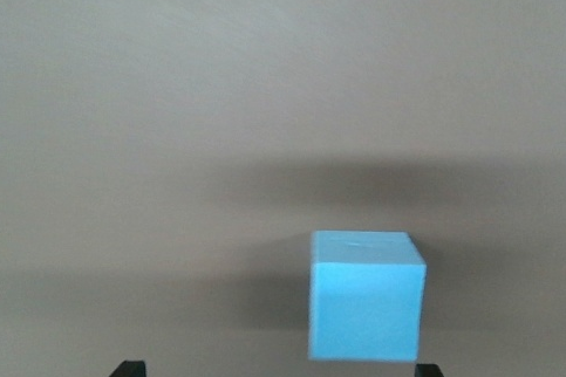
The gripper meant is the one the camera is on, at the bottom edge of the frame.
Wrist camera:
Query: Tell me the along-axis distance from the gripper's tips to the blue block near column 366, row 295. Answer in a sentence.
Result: In the gripper's forward direction, the gap from the tips to the blue block near column 366, row 295 measures 3.1 inches.
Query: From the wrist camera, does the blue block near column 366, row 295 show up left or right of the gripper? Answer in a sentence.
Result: The blue block near column 366, row 295 is positioned to the gripper's right.
